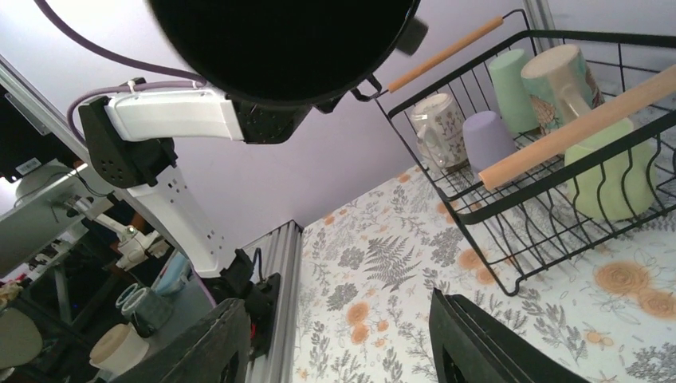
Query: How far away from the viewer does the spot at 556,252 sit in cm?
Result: 43.0 cm.
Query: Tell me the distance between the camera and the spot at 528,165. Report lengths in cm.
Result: 29.2 cm.
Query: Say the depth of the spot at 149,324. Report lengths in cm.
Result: 84.4 cm.
